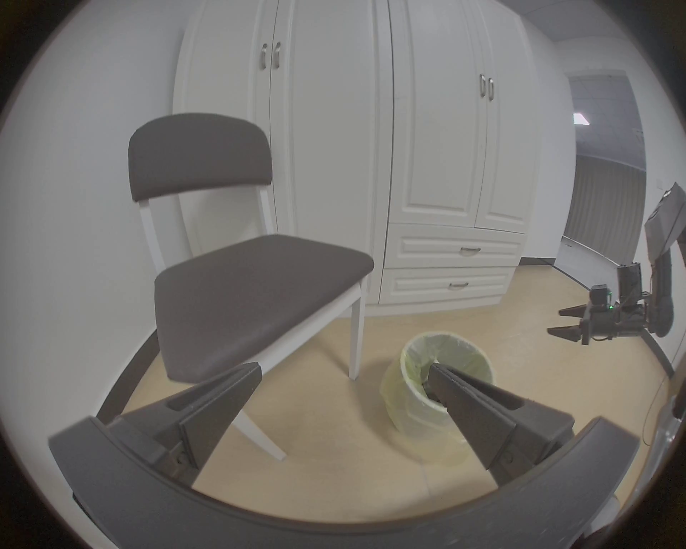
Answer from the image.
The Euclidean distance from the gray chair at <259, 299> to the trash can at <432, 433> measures 0.402 meters.
